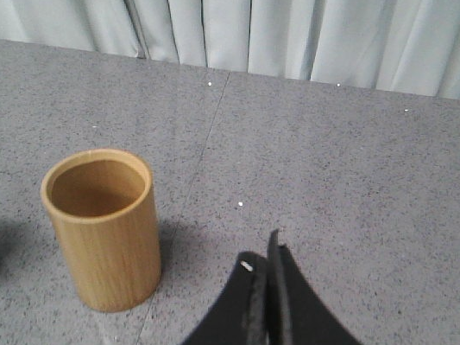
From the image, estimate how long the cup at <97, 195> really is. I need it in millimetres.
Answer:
Around 147 millimetres
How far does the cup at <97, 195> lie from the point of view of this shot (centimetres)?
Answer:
Around 38.0 centimetres
